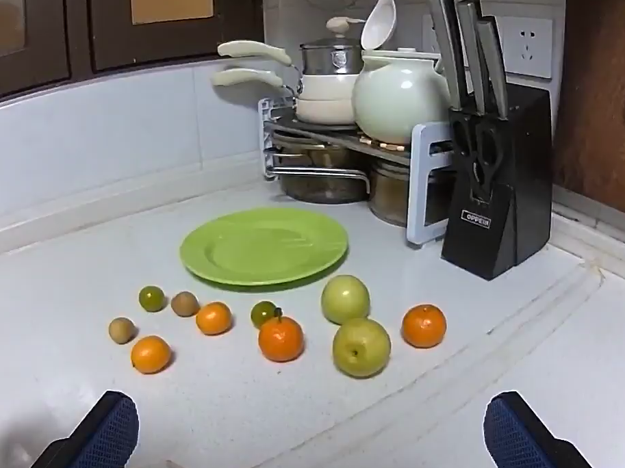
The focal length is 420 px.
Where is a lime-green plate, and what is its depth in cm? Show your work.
Location: (261, 246)
Endpoints: (181, 256), (347, 236)
Apparent size = √((347 − 181)² + (256 − 236)²) = 167 px
Actual size ≈ 21.9 cm
Depth = focal length × actual size / apparent size = 420 × 21.9 / 167 = 55.1 cm
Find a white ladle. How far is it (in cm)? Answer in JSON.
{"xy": [379, 27], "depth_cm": 59.4}
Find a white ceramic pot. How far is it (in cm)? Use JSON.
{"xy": [402, 92], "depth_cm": 50.0}
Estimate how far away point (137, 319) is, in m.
0.440
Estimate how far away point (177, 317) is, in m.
0.443
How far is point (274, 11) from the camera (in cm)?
74.4
